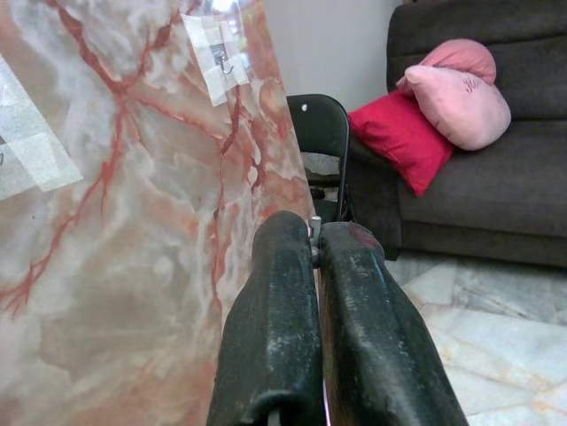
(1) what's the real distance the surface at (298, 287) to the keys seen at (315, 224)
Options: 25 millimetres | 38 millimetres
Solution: 38 millimetres
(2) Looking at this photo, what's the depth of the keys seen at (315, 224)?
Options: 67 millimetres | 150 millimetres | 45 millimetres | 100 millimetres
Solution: 100 millimetres
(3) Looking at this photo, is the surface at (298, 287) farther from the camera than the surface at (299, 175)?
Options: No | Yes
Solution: No
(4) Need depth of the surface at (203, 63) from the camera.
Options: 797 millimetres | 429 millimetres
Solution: 429 millimetres
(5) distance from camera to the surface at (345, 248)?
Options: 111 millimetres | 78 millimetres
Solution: 78 millimetres
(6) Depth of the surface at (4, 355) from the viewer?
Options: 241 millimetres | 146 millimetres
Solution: 241 millimetres
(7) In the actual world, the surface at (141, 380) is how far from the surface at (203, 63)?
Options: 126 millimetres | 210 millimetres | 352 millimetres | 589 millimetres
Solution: 352 millimetres
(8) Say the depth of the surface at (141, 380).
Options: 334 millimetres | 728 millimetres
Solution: 334 millimetres
